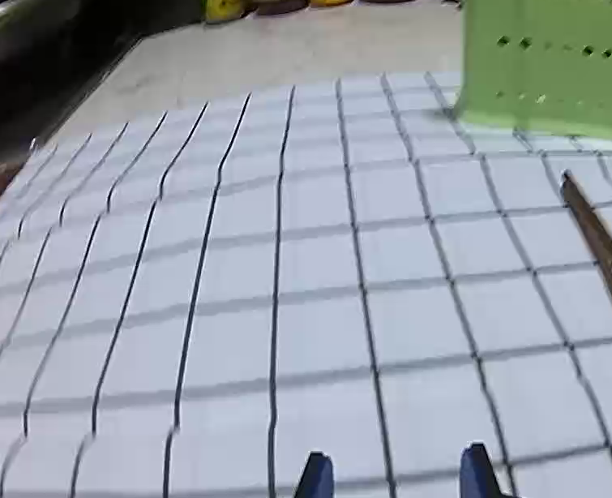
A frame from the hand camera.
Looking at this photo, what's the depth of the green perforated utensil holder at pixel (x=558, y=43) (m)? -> Roughly 0.279 m.
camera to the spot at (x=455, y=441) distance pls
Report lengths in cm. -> Roughly 15.5 cm.
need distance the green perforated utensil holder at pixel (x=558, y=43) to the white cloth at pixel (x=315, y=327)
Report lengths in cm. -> Roughly 24.4 cm.
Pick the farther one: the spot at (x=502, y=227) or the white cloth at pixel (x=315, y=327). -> The spot at (x=502, y=227).
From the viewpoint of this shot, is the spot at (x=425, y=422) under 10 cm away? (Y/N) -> N.
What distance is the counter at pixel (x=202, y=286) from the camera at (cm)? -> Roughly 24.0 cm.
